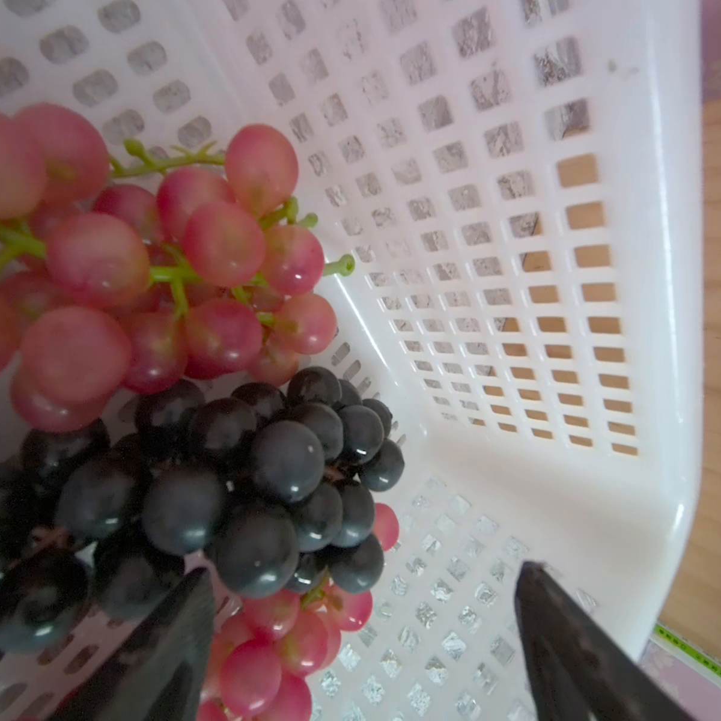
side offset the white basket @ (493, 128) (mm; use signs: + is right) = 29
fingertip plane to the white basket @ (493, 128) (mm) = 42
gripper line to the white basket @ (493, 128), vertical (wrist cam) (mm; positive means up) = 89
